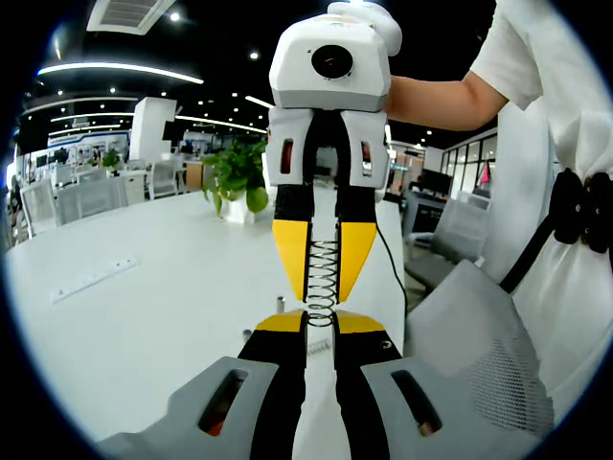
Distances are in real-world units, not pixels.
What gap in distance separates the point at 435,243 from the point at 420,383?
1.778m

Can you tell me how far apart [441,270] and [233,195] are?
1.410 m

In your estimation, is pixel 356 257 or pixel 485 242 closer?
pixel 356 257

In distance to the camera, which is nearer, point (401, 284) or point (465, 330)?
point (465, 330)

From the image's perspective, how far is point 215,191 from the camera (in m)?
0.668

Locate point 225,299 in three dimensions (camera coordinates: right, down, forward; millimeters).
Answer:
(-165, 137, 329)

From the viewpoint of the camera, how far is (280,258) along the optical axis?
513 millimetres

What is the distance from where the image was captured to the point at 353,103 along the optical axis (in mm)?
115

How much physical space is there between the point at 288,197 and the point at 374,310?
13.05 inches

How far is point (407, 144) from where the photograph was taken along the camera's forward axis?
5.700 metres

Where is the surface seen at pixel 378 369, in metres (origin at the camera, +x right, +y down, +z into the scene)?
(0.022, 0.051, 0.056)

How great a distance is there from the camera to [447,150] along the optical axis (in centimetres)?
539.2

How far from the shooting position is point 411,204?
2.756 meters

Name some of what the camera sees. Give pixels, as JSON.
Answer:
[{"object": "spring", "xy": [323, 273]}]

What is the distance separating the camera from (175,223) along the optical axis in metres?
0.607

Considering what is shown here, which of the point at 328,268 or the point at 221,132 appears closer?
the point at 328,268

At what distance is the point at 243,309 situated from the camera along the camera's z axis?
317 mm

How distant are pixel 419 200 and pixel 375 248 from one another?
224.2cm
